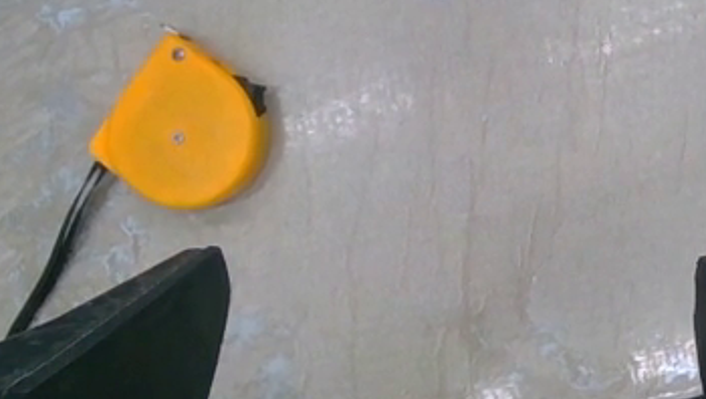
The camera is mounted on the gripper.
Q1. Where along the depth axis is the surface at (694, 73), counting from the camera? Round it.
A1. around 0.31 m

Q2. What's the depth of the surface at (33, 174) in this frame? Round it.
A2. around 0.37 m

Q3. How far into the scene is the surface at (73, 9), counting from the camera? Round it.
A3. around 0.36 m

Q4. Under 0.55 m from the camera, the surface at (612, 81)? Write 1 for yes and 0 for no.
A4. 1

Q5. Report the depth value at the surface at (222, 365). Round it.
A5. around 0.36 m

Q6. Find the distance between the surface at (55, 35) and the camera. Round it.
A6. around 0.36 m

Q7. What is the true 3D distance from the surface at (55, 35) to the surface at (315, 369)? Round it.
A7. around 0.17 m

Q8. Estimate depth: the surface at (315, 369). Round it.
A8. around 0.35 m

